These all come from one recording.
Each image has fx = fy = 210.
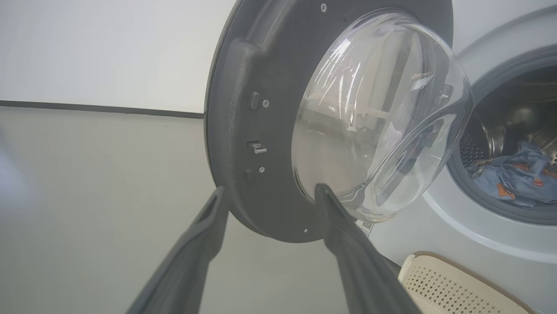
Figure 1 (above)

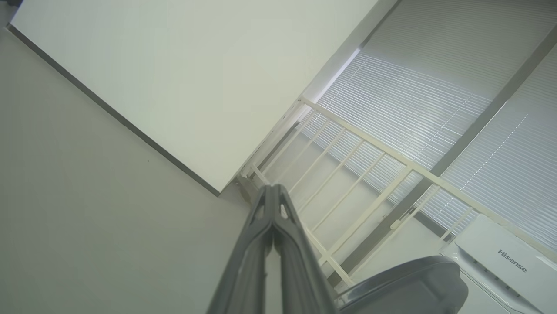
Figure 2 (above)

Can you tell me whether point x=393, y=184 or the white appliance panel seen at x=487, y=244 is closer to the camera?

The white appliance panel seen at x=487, y=244 is nearer the lens.

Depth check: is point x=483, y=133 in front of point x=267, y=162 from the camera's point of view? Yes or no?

Yes.

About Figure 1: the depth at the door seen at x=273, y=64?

Its depth is about 19 cm.

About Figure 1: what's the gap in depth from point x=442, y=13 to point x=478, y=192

By about 16 cm.

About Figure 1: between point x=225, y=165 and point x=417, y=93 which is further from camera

It's point x=417, y=93.

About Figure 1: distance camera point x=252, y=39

18 cm, roughly.

